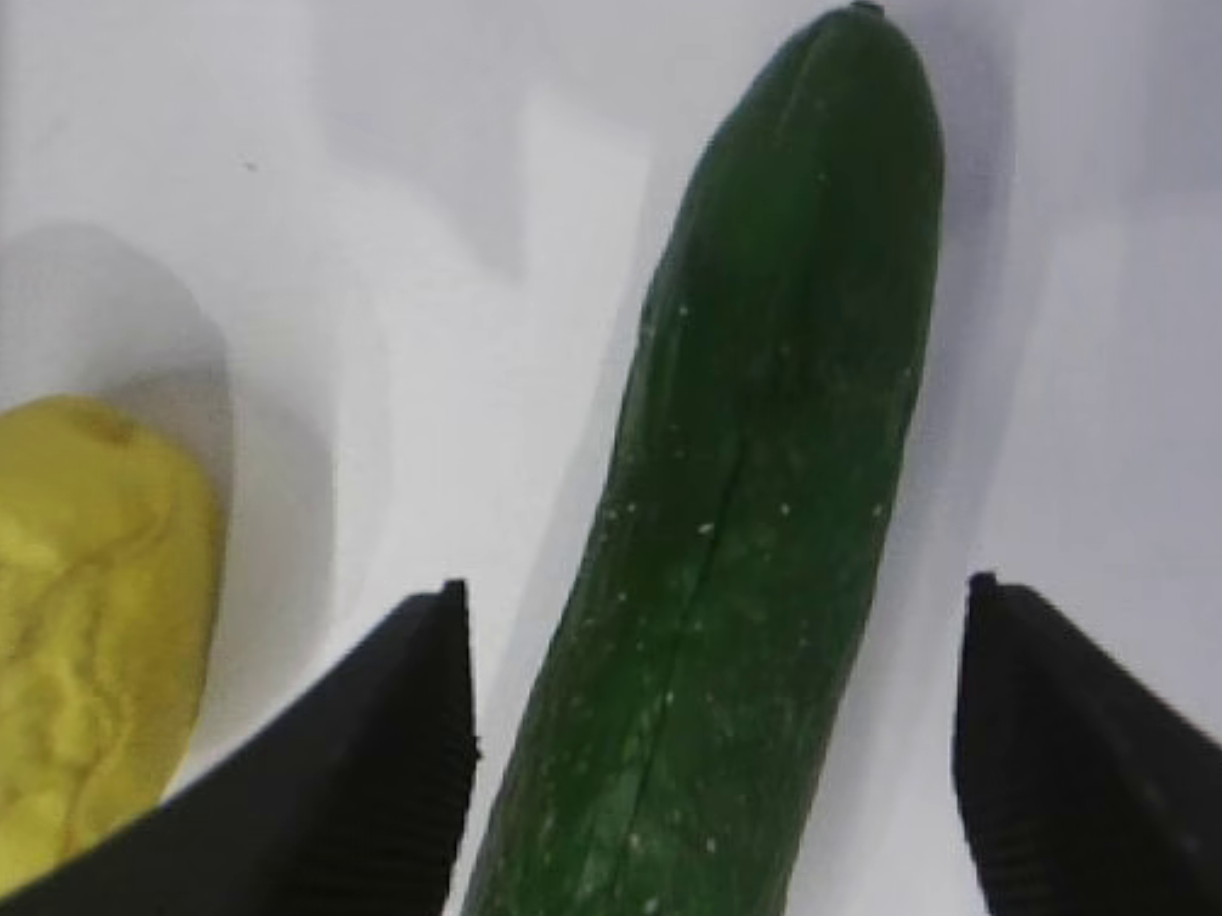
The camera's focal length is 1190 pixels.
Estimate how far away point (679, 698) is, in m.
0.15
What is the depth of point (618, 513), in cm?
15.5
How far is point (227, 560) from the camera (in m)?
0.19
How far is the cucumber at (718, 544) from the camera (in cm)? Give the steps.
True size ≈ 3.8 cm
Endpoints: (598, 509), (873, 589)
Size in the image = √((873 - 598)² + (589 - 509)²) = 286 px
Distance = focal length × true size / size in the image = 1190 × 3.8 / 286 = 15.8 cm
